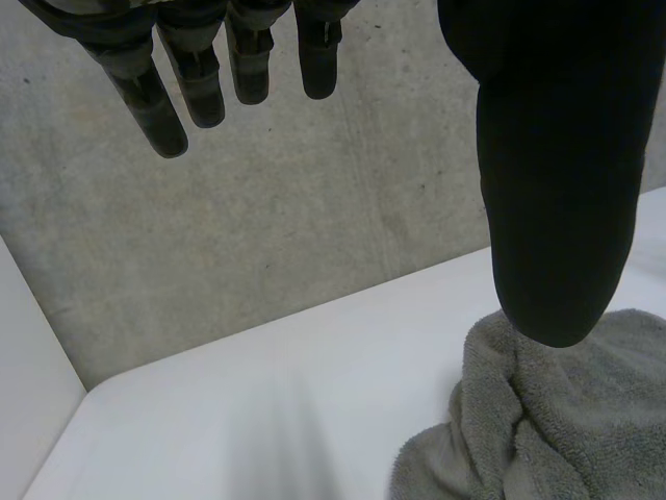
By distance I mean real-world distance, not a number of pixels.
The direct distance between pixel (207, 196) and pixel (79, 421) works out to 0.39 m.
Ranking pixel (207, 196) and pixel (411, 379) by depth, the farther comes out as pixel (207, 196).
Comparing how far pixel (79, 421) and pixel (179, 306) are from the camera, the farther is pixel (179, 306).
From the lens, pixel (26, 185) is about 0.60 m away.
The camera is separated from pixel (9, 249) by 0.62 m.
